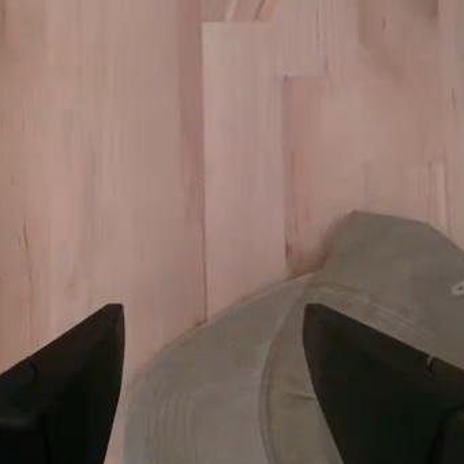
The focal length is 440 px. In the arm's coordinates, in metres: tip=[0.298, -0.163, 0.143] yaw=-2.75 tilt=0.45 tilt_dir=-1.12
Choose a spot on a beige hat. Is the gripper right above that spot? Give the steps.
Beige hat: pixel (225, 430)
Where the gripper would land: (203, 309)
Gap right in the picture ≈ 0.010 m
Gap up in the picture ≈ -0.059 m
Picture right, in the arm's axes = (cos(yaw), sin(yaw)) = (cos(-2.75), sin(-2.75)) = (-0.924, -0.382)
Picture up, in the arm's axes = (-sin(yaw), cos(yaw)) = (0.382, -0.924)
Move = gap right × picture right + gap up × picture up = 0.010 × (-0.924, -0.382) + (-0.059) × (0.382, -0.924) = (-0.032, 0.051) m
New position = tip + move = (0.298, -0.163) + (-0.032, 0.051) = (0.266, -0.112) m
Length of the move = √((-0.032)² + 0.051²) = 0.060 m
Lined up (within 0.02 m)? 0.060 ≥ 0.02, so no
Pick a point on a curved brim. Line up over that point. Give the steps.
Curved brim: pixel (195, 404)
Where the gripper would land: (203, 309)
Gap right in the picture ≈ -0.004 m
Gap up in the picture ≈ -0.050 m
Picture right, in the arm's axes = (cos(yaw), sin(yaw)) = (cos(-2.75), sin(-2.75)) = (-0.924, -0.382)
Picture up, in the arm's axes = (-sin(yaw), cos(yaw)) = (0.382, -0.924)
Move = gap right × picture right + gap up × picture up = -0.004 × (-0.924, -0.382) + (-0.050) × (0.382, -0.924) = (-0.015, 0.048) m
New position = tip + move = (0.298, -0.163) + (-0.015, 0.048) = (0.283, -0.115) m
Length of the move = √((-0.015)² + 0.048²) = 0.050 m
Lined up already (within 0.02 m)? 0.050 ≥ 0.02, so no
